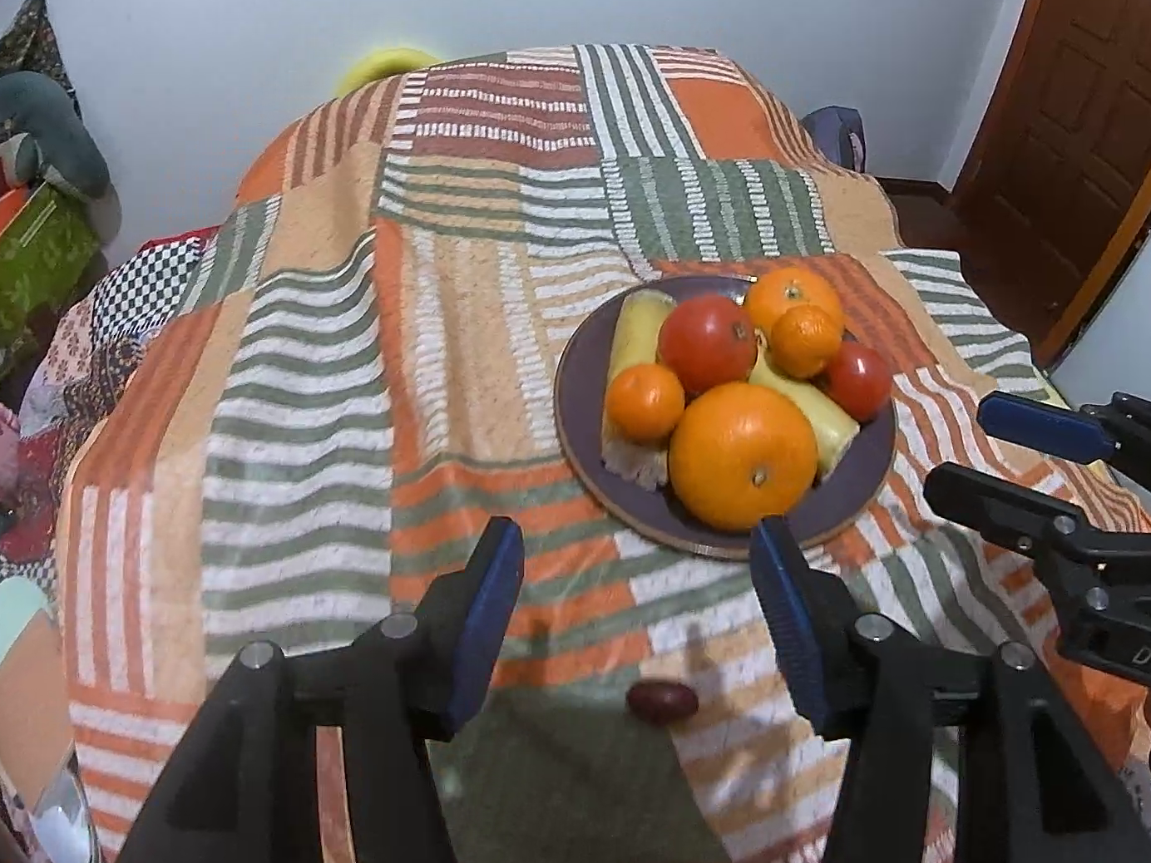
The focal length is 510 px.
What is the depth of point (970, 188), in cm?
168.9
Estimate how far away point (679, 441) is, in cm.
21.7
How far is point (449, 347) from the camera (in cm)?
26.8
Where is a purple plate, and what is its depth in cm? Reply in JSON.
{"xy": [829, 508], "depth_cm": 24.0}
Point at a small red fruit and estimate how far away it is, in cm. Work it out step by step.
Location: (704, 343)
Edges: (658, 356), (753, 328)
Size in pixels = sqrt((753 - 658)^2 + (356 - 328)^2) = 99 px
Real size: about 4.8 cm
Depth = focal length * real size / size in pixels = 510 * 4.8 / 99 = 24.7 cm
